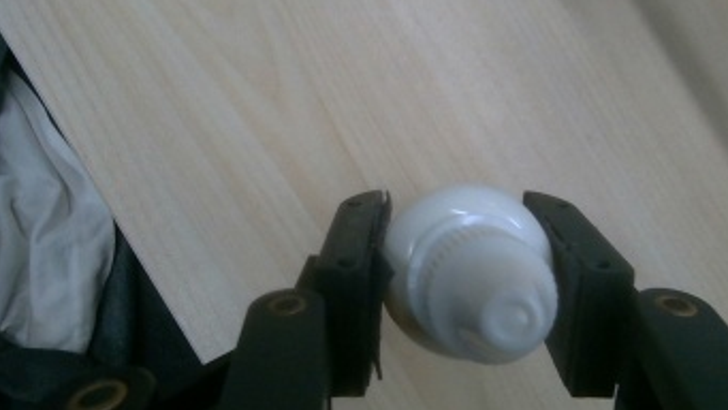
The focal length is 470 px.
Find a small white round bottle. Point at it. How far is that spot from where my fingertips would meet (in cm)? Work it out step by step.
Where the fingertips would meet: pixel (445, 223), depth: about 11.2 cm
Small white round bottle: pixel (468, 270), depth: about 7.2 cm
Ahead = object depth - fingertip depth = 7.2 - 11.2 = -4.0 cm
Right of the fingertips: about 0.0 cm
Down from the fingertips: about 0.5 cm
Total distance = sqrt(ahead^2 + right^2 + down^2) = sqrt((-4.0)^2 + 0.0^2 + 0.5^2) = 4.0 cm
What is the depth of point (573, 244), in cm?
8.2
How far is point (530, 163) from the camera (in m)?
0.152
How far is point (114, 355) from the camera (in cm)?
22.9
